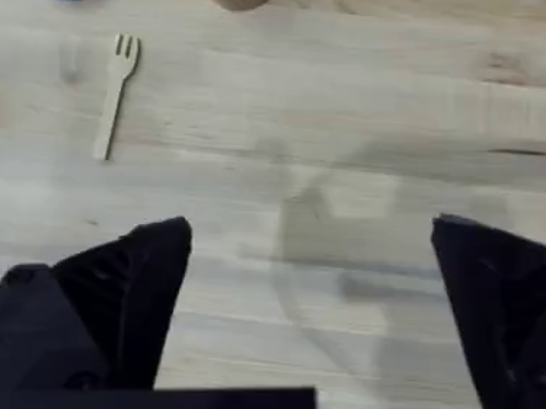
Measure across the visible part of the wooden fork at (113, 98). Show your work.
Actual size: about 11.4 cm
Edges: (98, 159), (130, 35)
Size in the image = sqrt((130 - 98)^2 + (159 - 35)^2) = 128 px
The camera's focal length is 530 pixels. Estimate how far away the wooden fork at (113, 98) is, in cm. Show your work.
Distance from the camera = focal length * actual size / size in the image = 530 * 11.4 / 128 = 47.2 cm
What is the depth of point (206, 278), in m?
0.484
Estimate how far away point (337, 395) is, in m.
0.487
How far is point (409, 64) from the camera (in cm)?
47.2
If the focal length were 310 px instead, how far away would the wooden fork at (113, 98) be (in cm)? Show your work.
Distance from the camera = focal length * actual size / size in the image = 310 * 11.4 / 128 = 27.6 cm
